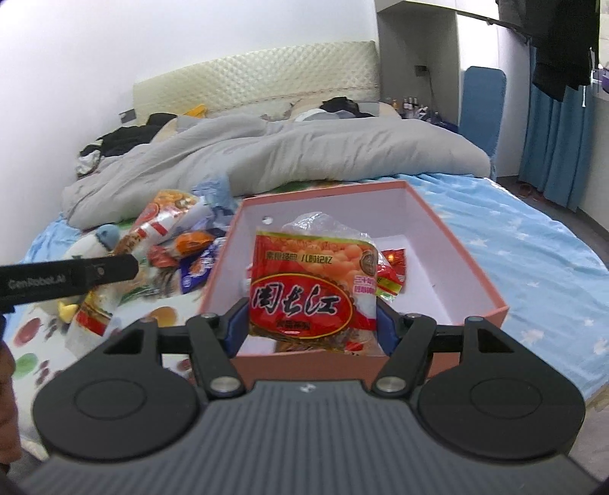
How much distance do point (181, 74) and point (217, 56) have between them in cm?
28.6

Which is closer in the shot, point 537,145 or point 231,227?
point 231,227

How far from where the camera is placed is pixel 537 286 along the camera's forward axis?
0.357m

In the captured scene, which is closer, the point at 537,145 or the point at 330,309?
the point at 330,309

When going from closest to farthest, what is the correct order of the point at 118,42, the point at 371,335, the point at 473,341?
1. the point at 473,341
2. the point at 371,335
3. the point at 118,42

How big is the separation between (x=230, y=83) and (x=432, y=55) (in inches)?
57.10

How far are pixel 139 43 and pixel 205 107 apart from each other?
846mm

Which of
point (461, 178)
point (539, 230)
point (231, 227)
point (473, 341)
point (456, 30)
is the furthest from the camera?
point (456, 30)

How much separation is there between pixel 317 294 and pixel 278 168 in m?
0.698

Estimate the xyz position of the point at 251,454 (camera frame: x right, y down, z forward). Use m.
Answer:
(-0.010, 0.037, 0.036)

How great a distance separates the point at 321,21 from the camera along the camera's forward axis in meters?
1.589

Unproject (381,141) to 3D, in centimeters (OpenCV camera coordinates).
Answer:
(21.7, -28.0, 78.8)

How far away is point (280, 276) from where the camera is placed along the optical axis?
0.127 m

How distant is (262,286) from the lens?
0.414 feet

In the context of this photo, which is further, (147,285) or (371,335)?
(147,285)

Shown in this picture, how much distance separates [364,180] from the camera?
789 mm

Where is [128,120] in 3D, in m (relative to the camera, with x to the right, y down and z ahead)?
(-1.430, -0.919, 1.768)

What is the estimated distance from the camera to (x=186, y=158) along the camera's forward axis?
2.667ft

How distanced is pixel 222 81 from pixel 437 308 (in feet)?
6.329

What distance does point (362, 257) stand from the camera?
0.415ft

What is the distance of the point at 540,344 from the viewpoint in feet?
0.873

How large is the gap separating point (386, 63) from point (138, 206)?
6.087ft

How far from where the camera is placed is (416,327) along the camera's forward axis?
84 mm
